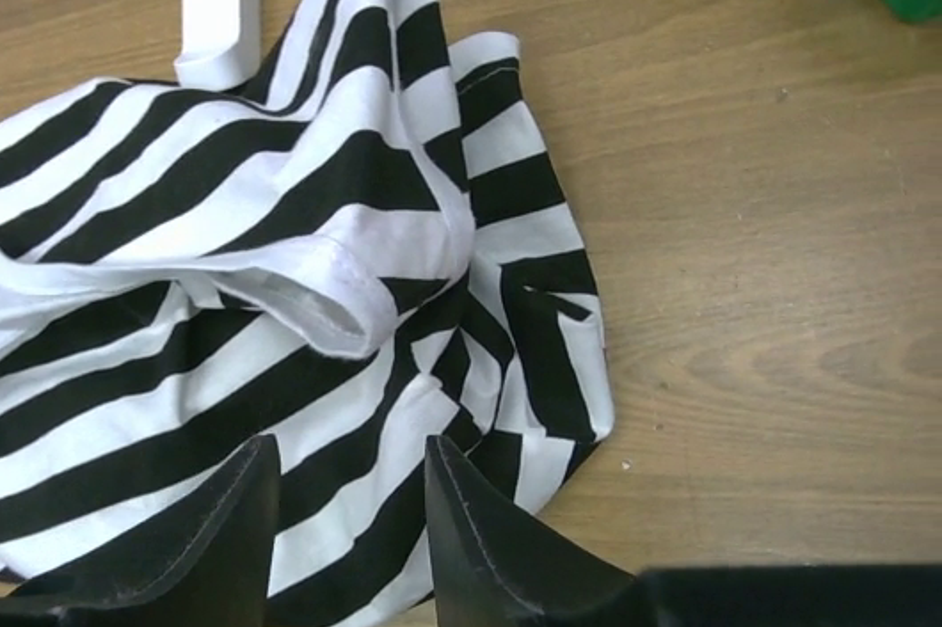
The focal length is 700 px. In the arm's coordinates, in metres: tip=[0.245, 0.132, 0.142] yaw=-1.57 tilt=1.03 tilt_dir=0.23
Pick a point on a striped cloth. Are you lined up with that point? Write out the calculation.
Striped cloth: at (327, 256)
Going straight down, the gripper lands at: (480, 448)
Error right in the image: about -0.009 m
Error up in the image: about 0.046 m
Image right, in the arm's axes = (cos(yaw), sin(yaw)) = (cos(-1.57), sin(-1.57)) = (0.001, -1.000)
Image up, in the arm's axes = (-sin(yaw), cos(yaw)) = (1.000, 0.001)
Move = error right * image right + error up * image up = -0.009 * (0.001, -1.000) + 0.046 * (1.000, 0.001) = (0.046, 0.009) m
New position = tip + move = (0.245, 0.132) + (0.046, 0.009) = (0.291, 0.141) m
Length of the move = sqrt(0.046^2 + 0.009^2) = 0.047 m
Lined up (within 0.02 m)? 0.047 >= 0.02, so no
